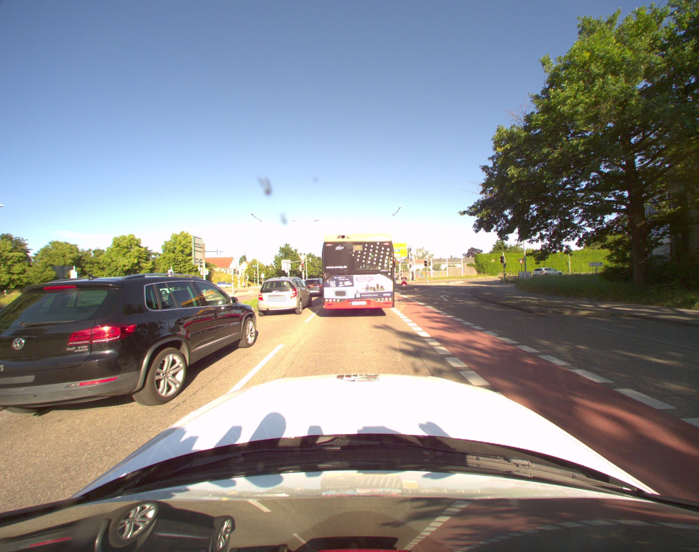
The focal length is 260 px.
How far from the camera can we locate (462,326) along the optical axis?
7596 millimetres

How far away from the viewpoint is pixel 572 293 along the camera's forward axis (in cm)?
1327

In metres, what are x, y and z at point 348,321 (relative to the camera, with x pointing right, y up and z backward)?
(-0.18, -1.55, -8.81)

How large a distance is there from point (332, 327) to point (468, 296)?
13.0m

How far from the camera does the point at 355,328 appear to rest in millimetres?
7657

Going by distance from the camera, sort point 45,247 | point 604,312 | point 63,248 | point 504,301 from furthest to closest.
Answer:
point 45,247
point 63,248
point 504,301
point 604,312

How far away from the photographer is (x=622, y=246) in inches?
558

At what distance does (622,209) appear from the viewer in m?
12.3

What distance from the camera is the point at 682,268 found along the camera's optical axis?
1159 cm

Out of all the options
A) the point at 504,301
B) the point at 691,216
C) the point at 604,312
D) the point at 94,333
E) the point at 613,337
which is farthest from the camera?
the point at 691,216

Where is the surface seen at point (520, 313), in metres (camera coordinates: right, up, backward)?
(6.34, -1.47, -9.98)

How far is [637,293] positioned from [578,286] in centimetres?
235

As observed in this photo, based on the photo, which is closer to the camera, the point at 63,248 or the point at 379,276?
the point at 379,276

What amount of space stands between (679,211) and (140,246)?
261 feet

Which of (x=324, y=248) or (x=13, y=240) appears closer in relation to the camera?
(x=324, y=248)

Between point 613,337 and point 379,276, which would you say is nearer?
point 613,337

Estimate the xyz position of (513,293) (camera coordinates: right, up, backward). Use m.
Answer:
(9.86, -1.18, -16.25)

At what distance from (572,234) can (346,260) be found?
15412 millimetres

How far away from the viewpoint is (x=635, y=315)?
8177 mm

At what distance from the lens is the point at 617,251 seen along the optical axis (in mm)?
15900

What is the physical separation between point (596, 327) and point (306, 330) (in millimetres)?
8120

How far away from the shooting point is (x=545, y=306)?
10461 mm

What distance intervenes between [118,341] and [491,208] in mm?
13966
